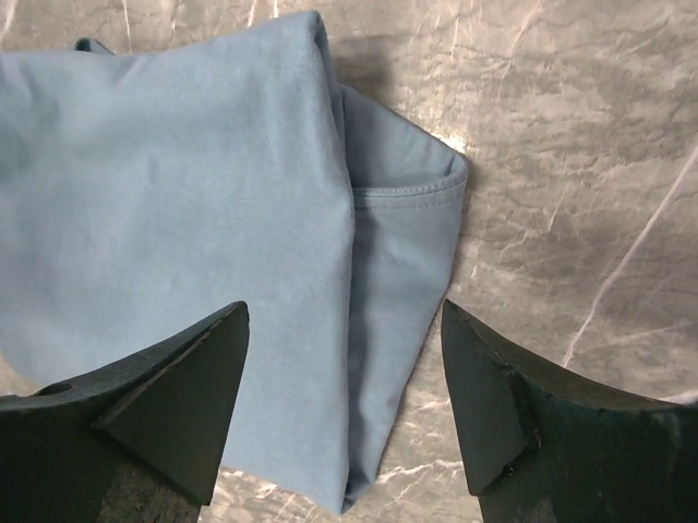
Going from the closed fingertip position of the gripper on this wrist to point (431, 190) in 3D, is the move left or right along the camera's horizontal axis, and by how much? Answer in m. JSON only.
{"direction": "right", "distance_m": 0.036}

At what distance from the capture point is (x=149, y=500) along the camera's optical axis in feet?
0.267

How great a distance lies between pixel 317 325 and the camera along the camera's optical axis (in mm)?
205

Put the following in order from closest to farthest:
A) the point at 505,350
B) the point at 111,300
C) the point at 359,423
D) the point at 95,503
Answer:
the point at 95,503 < the point at 505,350 < the point at 359,423 < the point at 111,300

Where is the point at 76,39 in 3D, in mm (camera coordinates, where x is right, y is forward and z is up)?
(-171, 258, 134)

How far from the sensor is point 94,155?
239 millimetres

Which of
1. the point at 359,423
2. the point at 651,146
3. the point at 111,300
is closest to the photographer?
the point at 651,146

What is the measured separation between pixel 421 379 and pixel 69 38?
29.2cm

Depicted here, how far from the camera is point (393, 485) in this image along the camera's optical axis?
23.7cm

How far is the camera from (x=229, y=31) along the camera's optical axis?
0.710 feet

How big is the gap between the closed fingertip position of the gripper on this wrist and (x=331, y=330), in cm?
5.7

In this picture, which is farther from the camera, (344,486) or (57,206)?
(57,206)

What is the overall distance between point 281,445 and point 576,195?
192 millimetres

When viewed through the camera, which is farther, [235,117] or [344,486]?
[344,486]

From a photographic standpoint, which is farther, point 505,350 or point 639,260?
point 639,260

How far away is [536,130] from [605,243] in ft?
0.175

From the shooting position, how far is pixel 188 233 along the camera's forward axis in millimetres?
224

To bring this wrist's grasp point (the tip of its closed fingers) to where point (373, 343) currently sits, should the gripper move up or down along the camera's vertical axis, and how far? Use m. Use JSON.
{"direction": "down", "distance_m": 0.024}

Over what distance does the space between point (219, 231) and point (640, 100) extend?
0.621ft

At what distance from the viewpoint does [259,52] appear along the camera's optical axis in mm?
163

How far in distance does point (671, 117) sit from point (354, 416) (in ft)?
0.626

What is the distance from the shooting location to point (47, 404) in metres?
0.059

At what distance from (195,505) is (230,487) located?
8.59 inches

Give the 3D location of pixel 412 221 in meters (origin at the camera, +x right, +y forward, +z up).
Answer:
(0.024, 0.190, 0.017)

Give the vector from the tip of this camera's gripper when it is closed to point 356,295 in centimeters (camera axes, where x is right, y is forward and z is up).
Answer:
(0.4, 5.8, 0.1)

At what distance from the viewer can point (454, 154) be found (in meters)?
0.182

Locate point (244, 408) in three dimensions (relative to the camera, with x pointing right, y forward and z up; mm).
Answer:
(-62, 234, -82)
